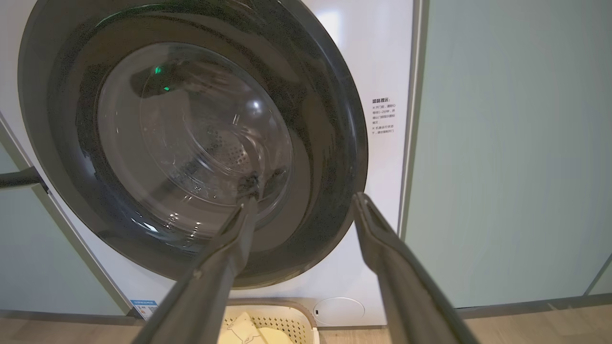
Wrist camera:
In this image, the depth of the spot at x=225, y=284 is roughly 74 mm.
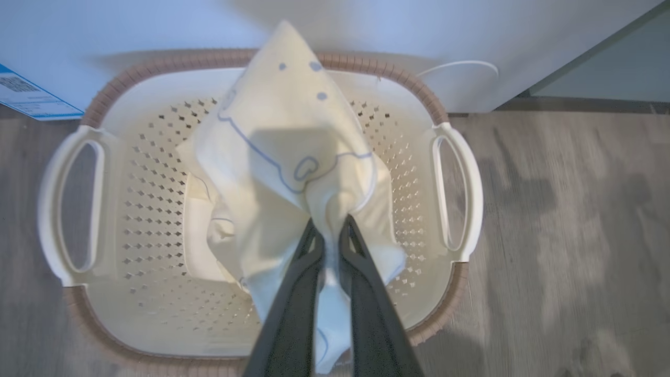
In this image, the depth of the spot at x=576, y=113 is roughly 428 mm.
